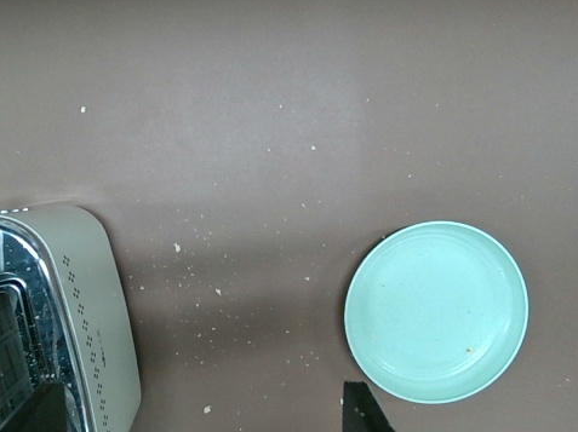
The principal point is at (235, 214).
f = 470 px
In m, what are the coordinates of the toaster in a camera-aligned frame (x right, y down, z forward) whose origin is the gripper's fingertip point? (-0.139, -0.015, 0.164)
